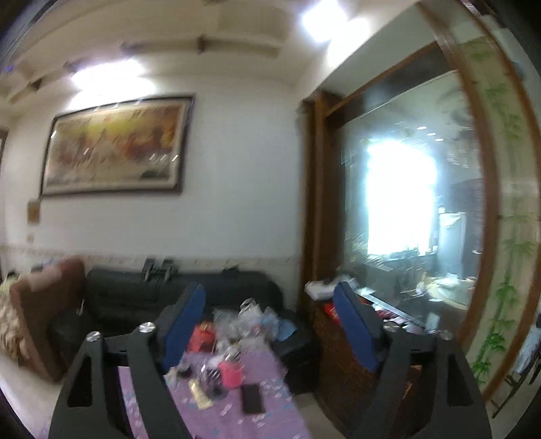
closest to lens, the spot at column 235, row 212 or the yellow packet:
yellow packet
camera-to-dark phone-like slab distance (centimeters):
56.4
